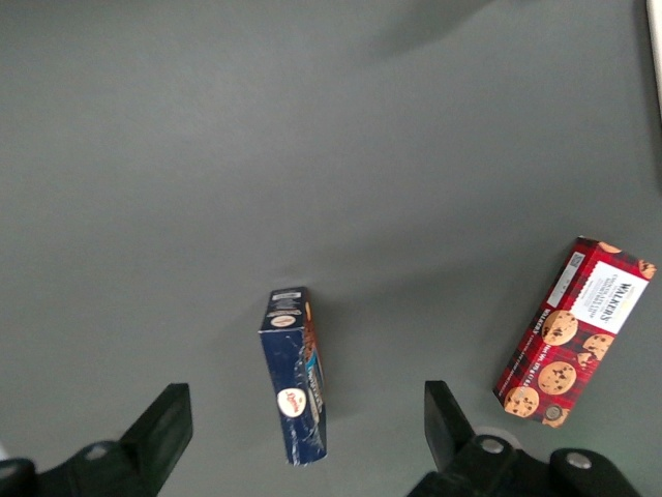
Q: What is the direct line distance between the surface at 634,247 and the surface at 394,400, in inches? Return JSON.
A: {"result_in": 14}
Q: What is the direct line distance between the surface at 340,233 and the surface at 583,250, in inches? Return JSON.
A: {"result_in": 11}
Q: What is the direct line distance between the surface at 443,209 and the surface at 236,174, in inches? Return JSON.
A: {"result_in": 9}
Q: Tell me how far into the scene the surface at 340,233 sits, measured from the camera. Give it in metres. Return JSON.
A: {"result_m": 0.46}
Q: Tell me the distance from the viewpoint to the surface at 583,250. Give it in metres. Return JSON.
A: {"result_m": 0.45}
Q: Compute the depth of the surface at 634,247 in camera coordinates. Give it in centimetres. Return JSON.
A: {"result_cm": 48}
